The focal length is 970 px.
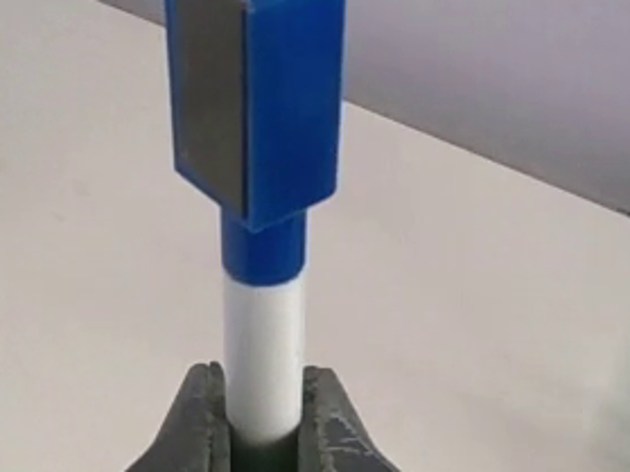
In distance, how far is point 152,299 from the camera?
0.642 meters

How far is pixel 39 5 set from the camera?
86.8 cm

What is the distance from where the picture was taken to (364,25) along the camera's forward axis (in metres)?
0.849

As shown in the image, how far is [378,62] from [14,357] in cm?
43.1

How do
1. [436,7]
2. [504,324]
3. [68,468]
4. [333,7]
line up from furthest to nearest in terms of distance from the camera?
[436,7], [504,324], [68,468], [333,7]

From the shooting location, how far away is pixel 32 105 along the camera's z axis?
0.767 metres

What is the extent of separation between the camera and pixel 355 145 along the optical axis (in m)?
0.788

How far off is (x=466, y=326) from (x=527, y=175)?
247 millimetres

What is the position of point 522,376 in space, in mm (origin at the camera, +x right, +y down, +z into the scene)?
(137, 93, 643)

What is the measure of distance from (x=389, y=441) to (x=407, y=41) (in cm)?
38.7

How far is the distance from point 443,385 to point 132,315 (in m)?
0.207

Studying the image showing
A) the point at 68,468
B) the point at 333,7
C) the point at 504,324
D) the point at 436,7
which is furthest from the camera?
the point at 436,7

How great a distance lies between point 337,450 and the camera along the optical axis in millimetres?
105

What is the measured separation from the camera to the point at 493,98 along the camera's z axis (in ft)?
2.750

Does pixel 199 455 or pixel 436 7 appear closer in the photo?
pixel 199 455

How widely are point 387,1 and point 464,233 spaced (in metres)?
0.223

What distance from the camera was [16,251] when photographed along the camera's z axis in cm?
65.4

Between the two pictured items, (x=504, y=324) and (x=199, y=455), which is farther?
(x=504, y=324)

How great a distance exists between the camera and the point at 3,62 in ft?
2.635

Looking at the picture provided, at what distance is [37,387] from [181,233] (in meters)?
0.163

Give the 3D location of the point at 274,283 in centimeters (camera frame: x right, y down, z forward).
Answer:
(-0.4, 0.5, 10.0)

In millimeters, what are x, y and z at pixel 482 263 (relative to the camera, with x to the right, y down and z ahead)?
(121, 20, 713)
